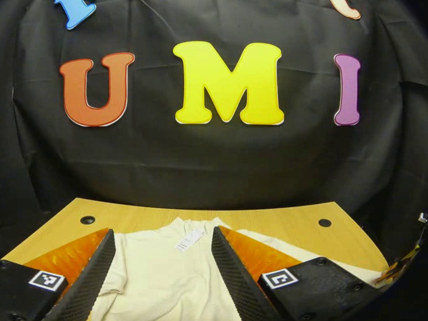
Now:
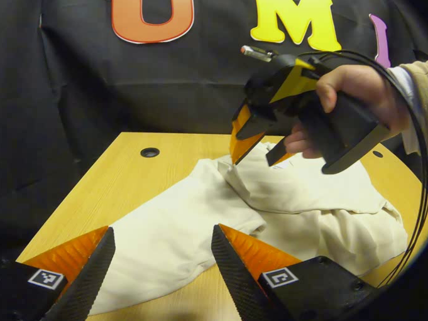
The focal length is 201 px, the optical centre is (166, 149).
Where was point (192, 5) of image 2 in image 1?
[126, 86]
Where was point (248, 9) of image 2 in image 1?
[175, 87]
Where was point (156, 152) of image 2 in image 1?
[93, 220]
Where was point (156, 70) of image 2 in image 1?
[97, 151]
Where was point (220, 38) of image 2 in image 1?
[150, 121]
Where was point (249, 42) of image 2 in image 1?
[174, 126]
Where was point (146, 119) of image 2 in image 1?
[94, 190]
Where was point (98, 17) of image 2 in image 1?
[54, 95]
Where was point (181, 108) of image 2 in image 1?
[119, 184]
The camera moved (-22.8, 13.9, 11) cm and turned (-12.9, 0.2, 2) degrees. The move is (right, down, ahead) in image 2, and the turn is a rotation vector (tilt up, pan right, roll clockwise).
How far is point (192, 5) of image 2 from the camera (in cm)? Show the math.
Same point in image 1: (126, 86)
Lens distortion: too large to triangulate
Depth ~ 46.8 cm
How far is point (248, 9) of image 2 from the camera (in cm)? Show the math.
Same point in image 1: (175, 87)
Lens distortion: too large to triangulate
Depth ~ 43.3 cm
